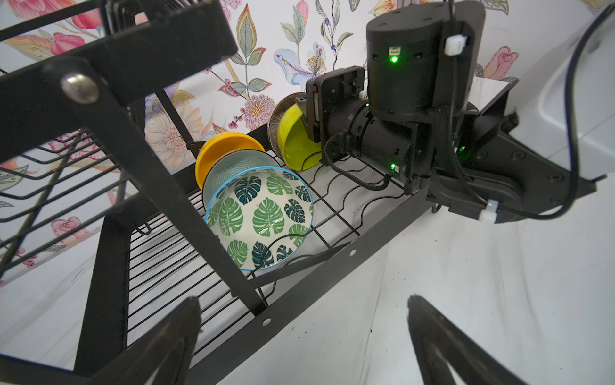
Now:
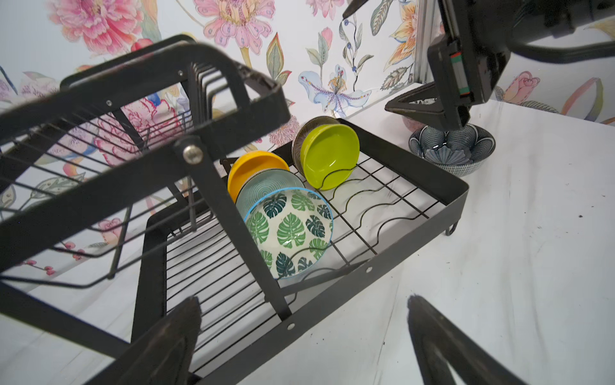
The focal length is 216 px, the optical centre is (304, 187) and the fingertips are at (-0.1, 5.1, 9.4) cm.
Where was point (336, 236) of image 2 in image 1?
[318, 220]
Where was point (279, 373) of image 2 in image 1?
[259, 373]
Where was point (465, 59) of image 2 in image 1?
out of view
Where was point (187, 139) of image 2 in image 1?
[64, 61]
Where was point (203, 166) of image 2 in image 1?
[104, 109]
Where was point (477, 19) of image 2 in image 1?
out of view
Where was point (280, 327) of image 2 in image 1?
[254, 324]
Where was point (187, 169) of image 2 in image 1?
[77, 112]
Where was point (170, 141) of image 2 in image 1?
[36, 65]
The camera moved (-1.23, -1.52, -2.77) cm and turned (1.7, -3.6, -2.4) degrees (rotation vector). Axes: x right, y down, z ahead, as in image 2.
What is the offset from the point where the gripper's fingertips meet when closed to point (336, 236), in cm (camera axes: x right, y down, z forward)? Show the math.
Match in image 1: (318, 220)
Lens distortion: small
Corrected for the turn = (318, 220) rotated by (-1.7, 3.6, 2.4) degrees = (330, 228)
Parallax in y = 228 − 236 = -8 px, too small to triangulate
Estimated depth ≈ 31.6 cm
Right of the camera ≈ 4.7 cm
Down from the camera ≈ 6.6 cm
From the fingertips = (right, down, depth) − fingertips = (4.7, 6.6, 31.6) − (-0.1, 5.1, 9.4) = (4.8, 1.5, 22.2) cm
Between the fingers? no
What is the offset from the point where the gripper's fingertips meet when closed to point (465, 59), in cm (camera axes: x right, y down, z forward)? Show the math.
Match in image 1: out of view, so can't triangulate
Estimated depth ≈ 14.6 cm
Right of the camera ≈ 10.9 cm
Down from the camera ≈ -8.1 cm
From the fingertips = (right, down, depth) − fingertips = (10.9, -8.1, 14.6) − (-0.1, 5.1, 9.4) = (11.0, -13.2, 5.2) cm
Between the fingers? no
